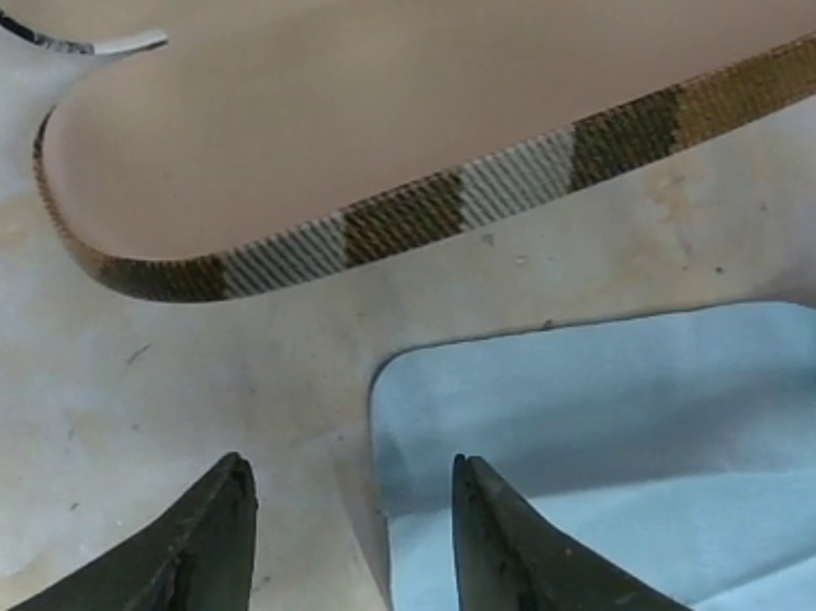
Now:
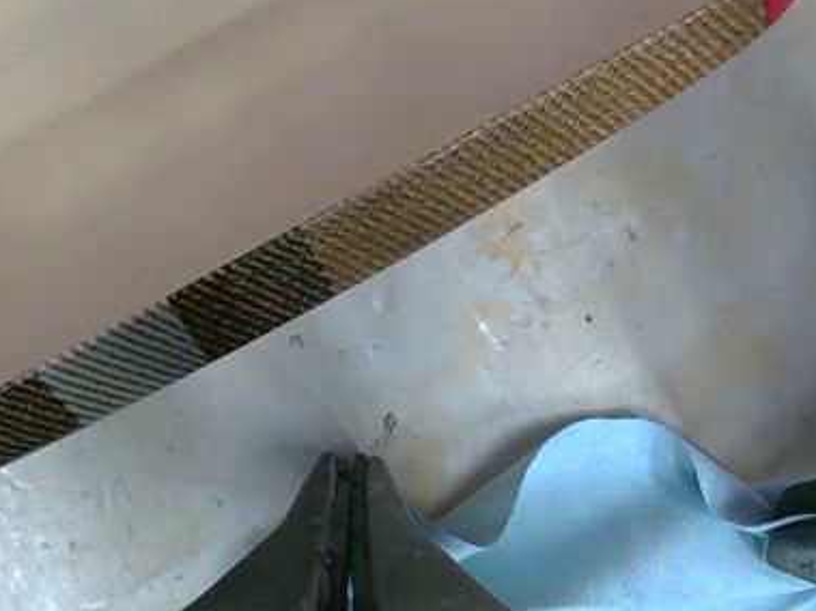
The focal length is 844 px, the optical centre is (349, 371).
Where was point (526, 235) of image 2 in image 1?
[685, 188]
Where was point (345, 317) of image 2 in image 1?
[530, 228]
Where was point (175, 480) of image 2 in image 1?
[358, 347]
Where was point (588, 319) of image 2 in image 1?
[719, 271]
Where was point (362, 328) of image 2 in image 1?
[543, 240]
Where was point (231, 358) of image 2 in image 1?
[430, 244]
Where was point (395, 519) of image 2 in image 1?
on the gripper
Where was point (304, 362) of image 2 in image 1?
[490, 260]
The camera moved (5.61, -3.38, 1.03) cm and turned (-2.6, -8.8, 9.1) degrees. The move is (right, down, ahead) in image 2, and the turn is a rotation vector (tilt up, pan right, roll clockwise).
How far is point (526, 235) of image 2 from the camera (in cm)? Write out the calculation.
Same point in image 1: (685, 188)
Lens distortion: small
Corrected for the turn = (685, 188) rotated by (2.6, 8.8, -9.1) degrees = (811, 65)
Parallax in x = 811 − 526 = 285 px
Pixels from centre = 811 − 349 = 462 px
Depth = (focal length × move right − pixels from centre × move ahead) ÷ parallax = (844 × 5.61 − 462 × 1.03) ÷ 285 = (4734.84 − 475.86) ÷ 285 = 4258.98 ÷ 285 = 14.9 cm
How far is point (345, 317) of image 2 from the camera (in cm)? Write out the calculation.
Same point in image 1: (530, 228)
Lens distortion: small
Corrected for the turn = (530, 228) rotated by (2.6, 8.8, -9.1) degrees = (643, 142)
Parallax in x = 643 − 345 = 298 px
Pixels from centre = 643 − 349 = 294 px
Depth = (focal length × move right − pixels from centre × move ahead) ÷ parallax = (844 × 5.61 − 294 × 1.03) ÷ 298 = (4734.84 − 302.82) ÷ 298 = 4432.02 ÷ 298 = 14.9 cm
